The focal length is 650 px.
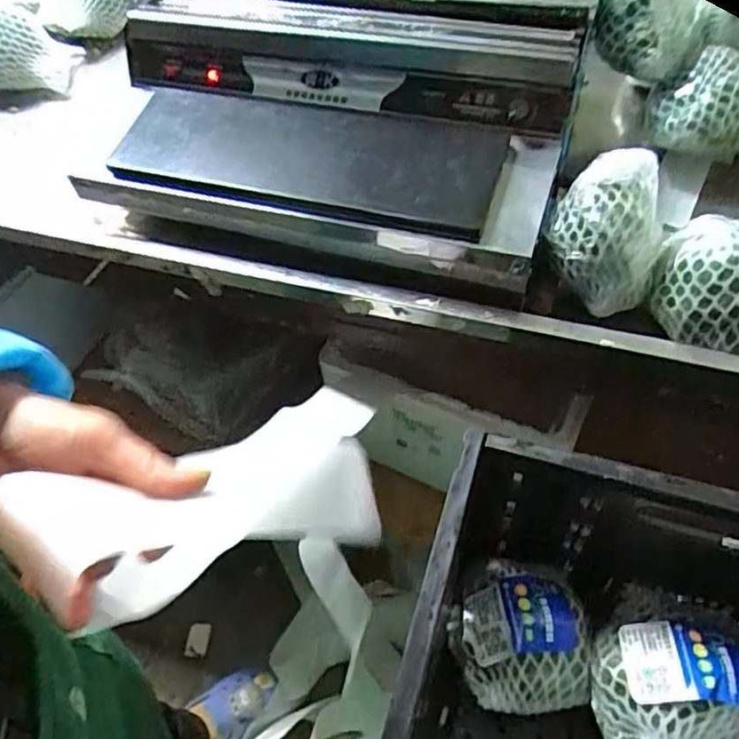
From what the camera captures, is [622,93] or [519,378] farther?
[622,93]

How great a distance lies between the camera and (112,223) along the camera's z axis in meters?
0.76

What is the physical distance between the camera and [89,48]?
1.05m

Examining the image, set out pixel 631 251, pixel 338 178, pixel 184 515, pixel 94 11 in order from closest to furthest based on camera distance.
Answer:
pixel 184 515
pixel 631 251
pixel 338 178
pixel 94 11

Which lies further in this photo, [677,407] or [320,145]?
[320,145]

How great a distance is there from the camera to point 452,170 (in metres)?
0.65

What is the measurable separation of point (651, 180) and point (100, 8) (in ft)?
3.05

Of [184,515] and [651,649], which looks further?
[651,649]

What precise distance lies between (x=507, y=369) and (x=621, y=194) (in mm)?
195

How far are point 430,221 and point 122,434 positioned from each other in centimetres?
36.6

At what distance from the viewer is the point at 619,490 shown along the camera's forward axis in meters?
0.49

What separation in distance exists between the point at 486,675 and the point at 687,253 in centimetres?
40.1

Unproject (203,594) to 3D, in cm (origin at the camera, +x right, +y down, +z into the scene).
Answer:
(-32.2, 43.8, 126.4)

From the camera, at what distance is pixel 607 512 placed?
523 millimetres

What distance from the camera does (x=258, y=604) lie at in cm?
126.4

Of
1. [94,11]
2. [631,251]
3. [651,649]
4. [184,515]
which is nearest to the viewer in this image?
[184,515]

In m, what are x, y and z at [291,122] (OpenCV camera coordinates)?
(-0.085, -0.271, 0.710)

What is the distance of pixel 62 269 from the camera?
29.83 inches

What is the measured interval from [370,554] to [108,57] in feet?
3.16

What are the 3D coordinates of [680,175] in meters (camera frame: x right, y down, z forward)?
(0.378, -0.236, 0.795)

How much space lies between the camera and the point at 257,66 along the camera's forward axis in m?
0.73

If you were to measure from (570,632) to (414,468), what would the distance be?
1.179 ft

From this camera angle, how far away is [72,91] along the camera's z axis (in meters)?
0.99
